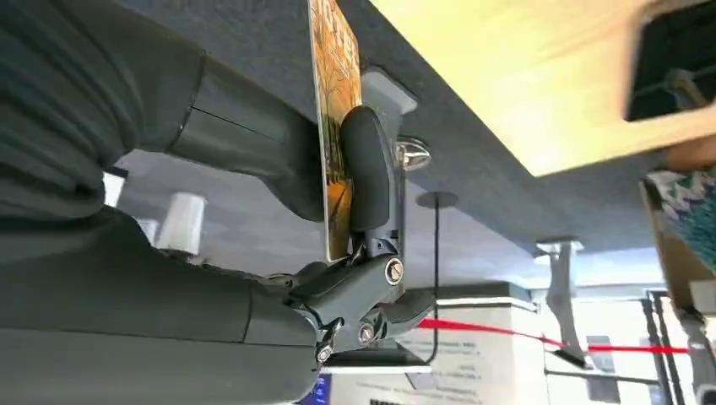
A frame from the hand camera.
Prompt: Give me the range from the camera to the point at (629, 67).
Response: about 12.8 inches

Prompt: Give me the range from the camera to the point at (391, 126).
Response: about 60.1 inches

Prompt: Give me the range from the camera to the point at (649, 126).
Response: about 15.7 inches

